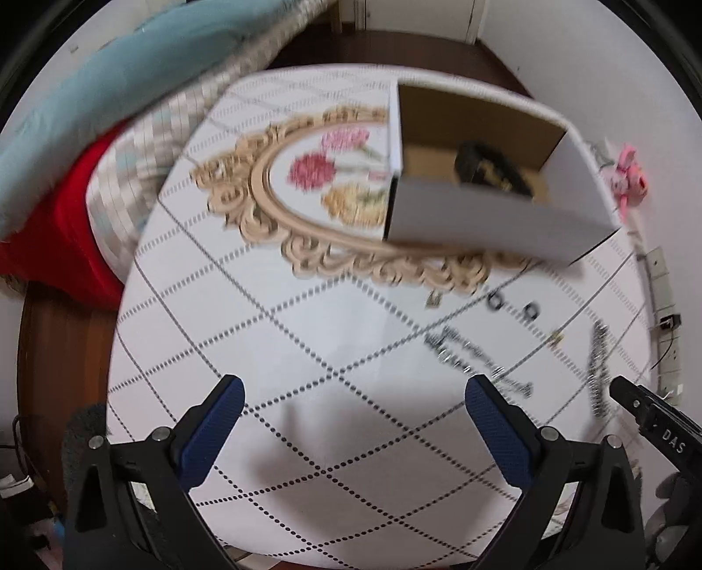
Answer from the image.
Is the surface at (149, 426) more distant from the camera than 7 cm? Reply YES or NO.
YES.
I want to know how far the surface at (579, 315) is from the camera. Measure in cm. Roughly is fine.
Around 17 cm.
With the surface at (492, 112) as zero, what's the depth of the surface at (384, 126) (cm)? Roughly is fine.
The surface at (384, 126) is farther by 7 cm.
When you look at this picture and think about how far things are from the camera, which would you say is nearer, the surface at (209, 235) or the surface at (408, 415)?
Looks like the surface at (408, 415).
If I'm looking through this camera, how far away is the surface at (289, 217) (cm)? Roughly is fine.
About 20 cm from the camera.
